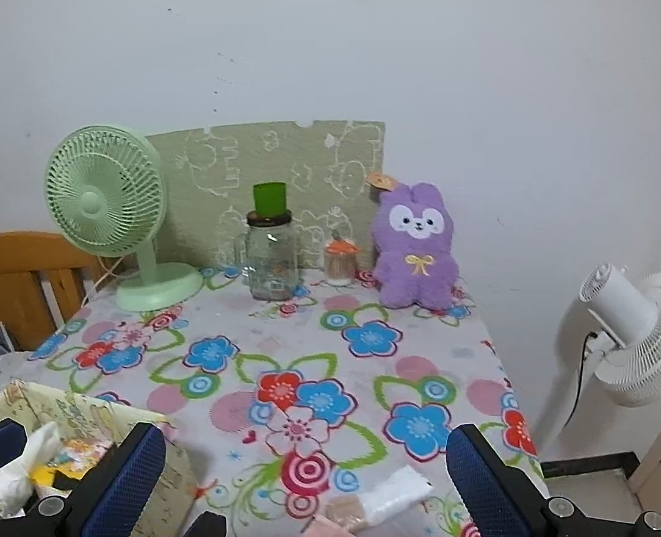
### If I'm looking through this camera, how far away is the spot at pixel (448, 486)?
289 millimetres

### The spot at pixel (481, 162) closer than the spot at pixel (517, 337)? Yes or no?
Yes

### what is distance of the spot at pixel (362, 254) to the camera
730 millimetres

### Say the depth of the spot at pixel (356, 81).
605 millimetres

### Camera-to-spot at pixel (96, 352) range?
476 millimetres

